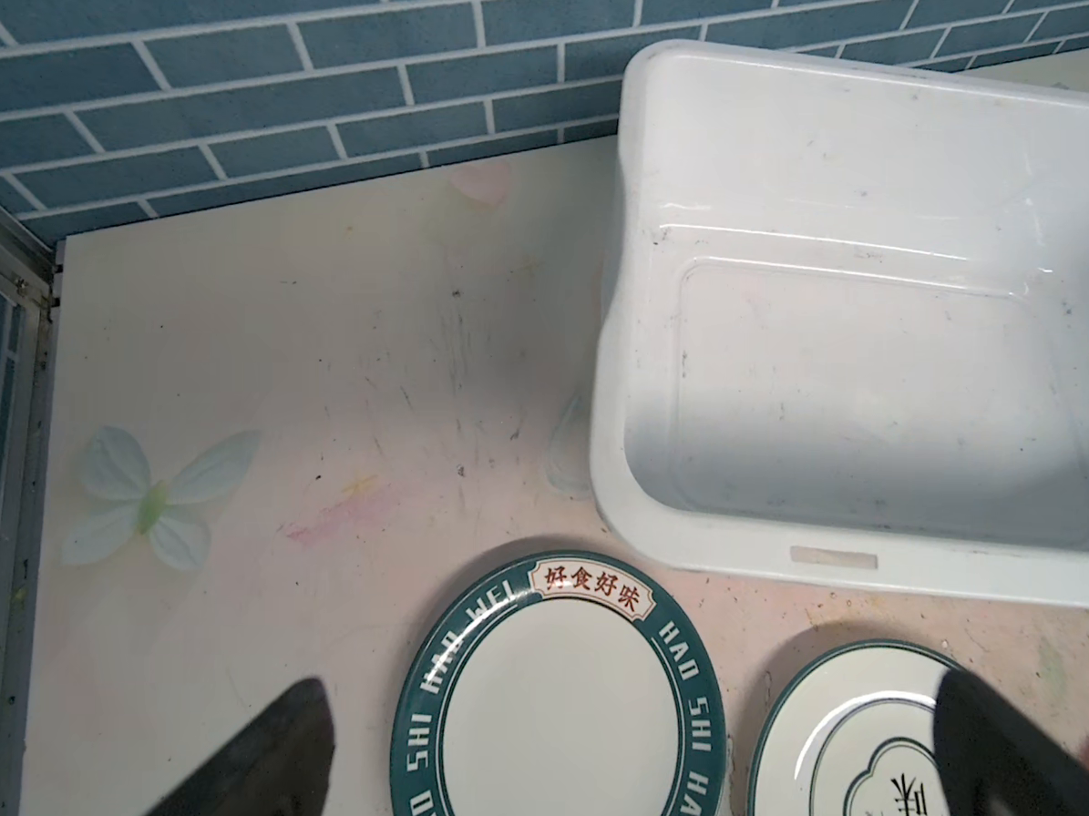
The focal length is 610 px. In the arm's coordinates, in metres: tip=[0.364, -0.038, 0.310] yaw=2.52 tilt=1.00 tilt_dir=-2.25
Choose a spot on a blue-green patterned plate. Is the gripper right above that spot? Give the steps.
Blue-green patterned plate: pixel (558, 735)
Going straight down, the gripper lands at: (572, 730)
Gap right in the image: about -0.008 m
Gap up in the image: about -0.003 m
Image right, in the arm's axes = (cos(yaw), sin(yaw)) = (cos(2.52), sin(2.52)) = (-0.813, 0.582)
Image up, in the arm's axes = (-sin(yaw), cos(yaw)) = (-0.582, -0.813)
Move = gap right * image right + gap up * image up = -0.008 * (-0.813, 0.582) + (-0.003) * (-0.582, -0.813) = (0.008, -0.002) m
Goal = tip + move = (0.364, -0.038) + (0.008, -0.002) = (0.372, -0.040) m
Length of the move = sqrt(0.008^2 + (-0.002)^2) = 0.008 m
Lined up (within 0.02 m)? 0.008 < 0.02, so yes
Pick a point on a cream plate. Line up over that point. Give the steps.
Cream plate: pixel (844, 777)
Going straight down, the gripper lands at: (572, 730)
Gap right in the image: about 0.156 m
Gap up in the image: about -0.024 m
Image right, in the arm's axes = (cos(yaw), sin(yaw)) = (cos(2.52), sin(2.52)) = (-0.813, 0.582)
Image up, in the arm's axes = (-sin(yaw), cos(yaw)) = (-0.582, -0.813)
Move = gap right * image right + gap up * image up = 0.156 * (-0.813, 0.582) + (-0.024) * (-0.582, -0.813) = (-0.113, 0.110) m
Goal = tip + move = (0.364, -0.038) + (-0.113, 0.110) = (0.251, 0.072) m
Length of the move = sqrt((-0.113)^2 + 0.110^2) = 0.158 m
Lined up before moving (within 0.02 m)? 0.158 >= 0.02, so no
